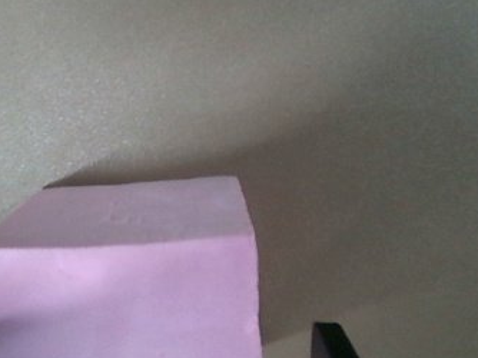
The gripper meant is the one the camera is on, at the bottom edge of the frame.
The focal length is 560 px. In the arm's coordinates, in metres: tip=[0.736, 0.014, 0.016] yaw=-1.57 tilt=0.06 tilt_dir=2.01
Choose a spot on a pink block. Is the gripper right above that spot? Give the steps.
Pink block: pixel (113, 292)
Going straight down, the gripper lands at: (148, 350)
Gap right in the picture ≈ -0.002 m
Gap up in the picture ≈ 0.036 m
Picture right, in the arm's axes = (cos(yaw), sin(yaw)) = (cos(-1.57), sin(-1.57)) = (0.001, -1.000)
Picture up, in the arm's axes = (-sin(yaw), cos(yaw)) = (1.000, 0.001)
Move = gap right · picture right + gap up · picture up = -0.002 · (0.001, -1.000) + 0.036 · (1.000, 0.001) = (0.036, 0.002) m
Target = tip + move = (0.736, 0.014) + (0.036, 0.002) = (0.772, 0.016) m
Distance to move = √(0.036² + 0.002²) = 0.036 m
Lined up (within 0.02 m)? 0.036 ≥ 0.02, so no
